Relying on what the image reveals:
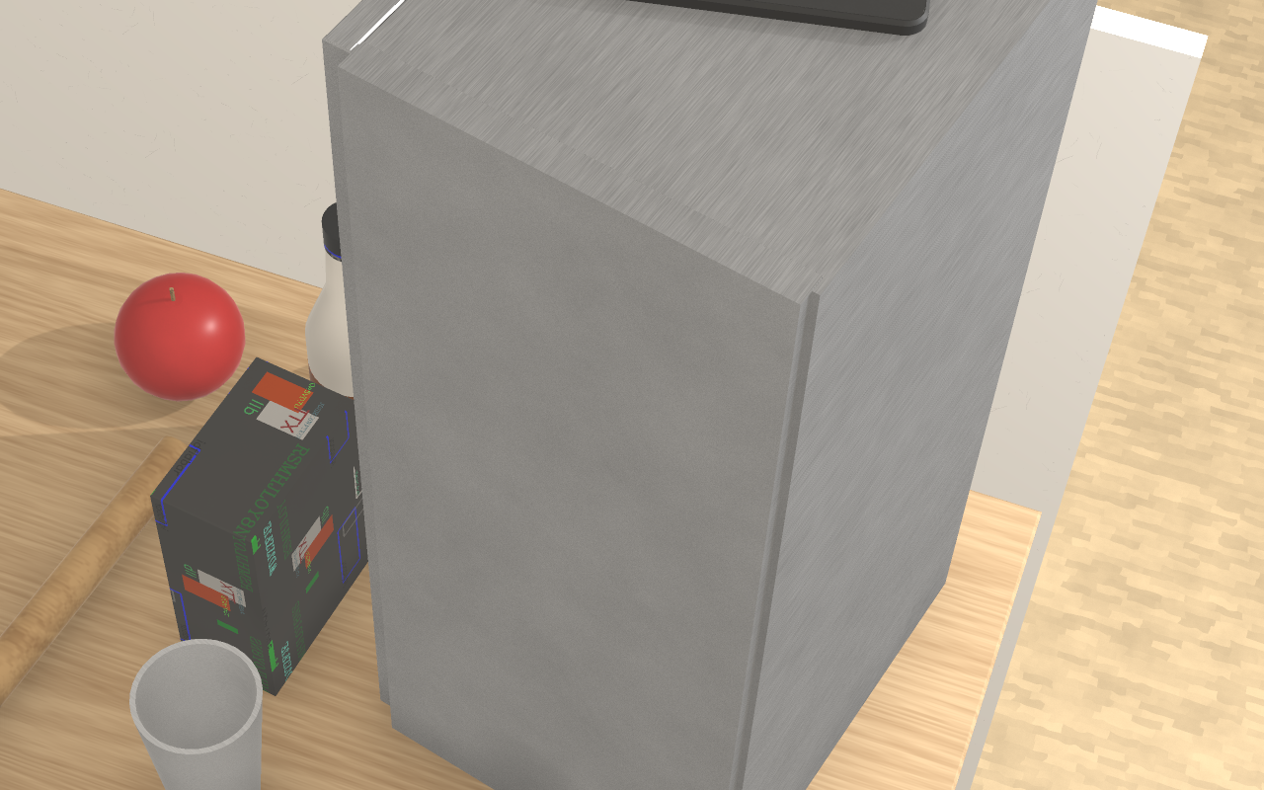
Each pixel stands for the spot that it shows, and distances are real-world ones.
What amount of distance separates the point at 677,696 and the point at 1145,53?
54.9 centimetres

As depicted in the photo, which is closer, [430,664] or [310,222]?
[430,664]

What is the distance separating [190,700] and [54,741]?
0.340 ft

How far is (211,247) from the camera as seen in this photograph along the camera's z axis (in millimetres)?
1975

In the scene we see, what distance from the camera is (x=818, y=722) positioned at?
1306 mm

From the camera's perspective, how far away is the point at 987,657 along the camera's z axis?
1426 mm

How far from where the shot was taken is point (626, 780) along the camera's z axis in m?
1.260

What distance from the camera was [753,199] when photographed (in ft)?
3.045

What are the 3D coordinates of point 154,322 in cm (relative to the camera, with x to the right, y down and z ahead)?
(-28.1, -4.3, 146.0)

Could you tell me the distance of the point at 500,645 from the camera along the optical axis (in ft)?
4.047

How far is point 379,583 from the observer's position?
4.216 ft

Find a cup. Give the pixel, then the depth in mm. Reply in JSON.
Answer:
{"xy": [200, 714], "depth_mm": 1330}

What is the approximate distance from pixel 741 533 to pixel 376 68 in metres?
0.245

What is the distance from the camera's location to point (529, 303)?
1.000m

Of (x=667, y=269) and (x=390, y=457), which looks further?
(x=390, y=457)

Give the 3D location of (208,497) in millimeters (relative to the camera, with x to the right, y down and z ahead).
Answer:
(-219, 53, 1280)

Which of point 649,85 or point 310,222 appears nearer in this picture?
point 649,85

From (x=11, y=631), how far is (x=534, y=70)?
1.908 feet
